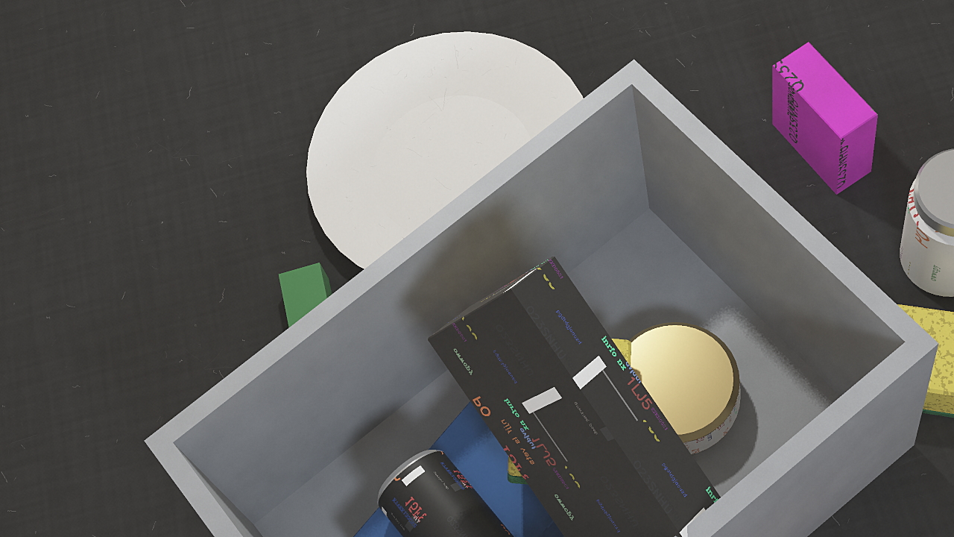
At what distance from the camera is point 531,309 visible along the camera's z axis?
867 mm

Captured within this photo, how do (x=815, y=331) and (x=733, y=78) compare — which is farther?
(x=733, y=78)

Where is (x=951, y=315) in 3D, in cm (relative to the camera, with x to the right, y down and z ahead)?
(30.6, 3.1, 103.7)

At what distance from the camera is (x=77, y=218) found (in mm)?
1227

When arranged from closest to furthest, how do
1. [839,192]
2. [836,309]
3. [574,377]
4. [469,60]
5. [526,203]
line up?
1. [574,377]
2. [836,309]
3. [526,203]
4. [839,192]
5. [469,60]

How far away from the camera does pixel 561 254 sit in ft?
3.63

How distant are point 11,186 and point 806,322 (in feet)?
2.04

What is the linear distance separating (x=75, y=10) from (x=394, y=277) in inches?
19.20

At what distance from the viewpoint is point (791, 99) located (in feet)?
3.61

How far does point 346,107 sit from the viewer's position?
1.21 metres

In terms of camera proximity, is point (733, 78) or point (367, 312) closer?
point (367, 312)

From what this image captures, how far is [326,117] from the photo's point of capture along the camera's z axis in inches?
47.45

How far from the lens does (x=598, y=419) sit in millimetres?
868

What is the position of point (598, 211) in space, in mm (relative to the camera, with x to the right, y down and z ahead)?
(83, -39, 1098)

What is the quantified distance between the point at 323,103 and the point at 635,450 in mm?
474

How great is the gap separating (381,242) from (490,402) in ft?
0.89

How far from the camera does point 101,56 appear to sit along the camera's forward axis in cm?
129.0

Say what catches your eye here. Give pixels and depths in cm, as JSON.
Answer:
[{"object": "box", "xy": [572, 411], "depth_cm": 87.8}]
